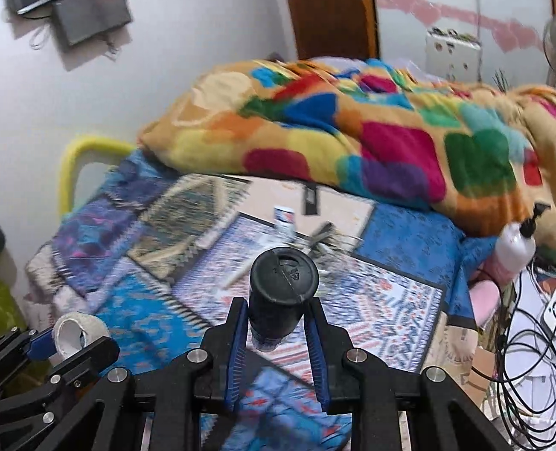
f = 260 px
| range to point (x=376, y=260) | 32.0 cm |
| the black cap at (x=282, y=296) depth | 8.9 cm |
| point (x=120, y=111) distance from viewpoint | 111.8 cm |
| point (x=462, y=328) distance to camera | 25.4 cm |
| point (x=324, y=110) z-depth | 50.8 cm |
